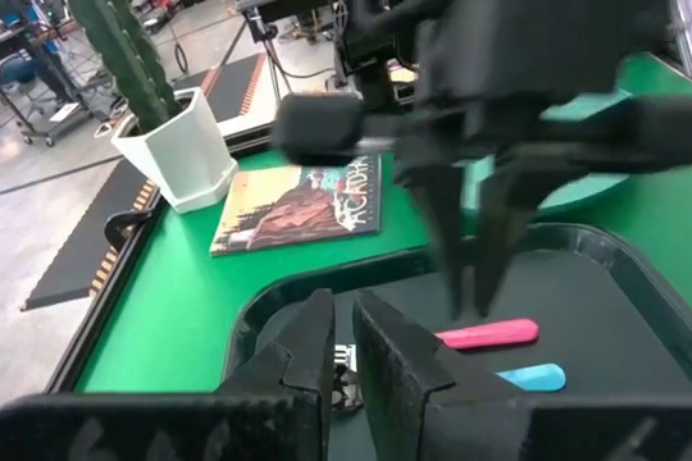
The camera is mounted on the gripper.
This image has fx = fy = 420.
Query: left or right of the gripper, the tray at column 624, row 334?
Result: Right.
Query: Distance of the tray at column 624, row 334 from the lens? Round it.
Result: About 29 cm.
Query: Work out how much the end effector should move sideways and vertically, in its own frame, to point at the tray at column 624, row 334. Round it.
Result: 22 cm right / 11 cm down.
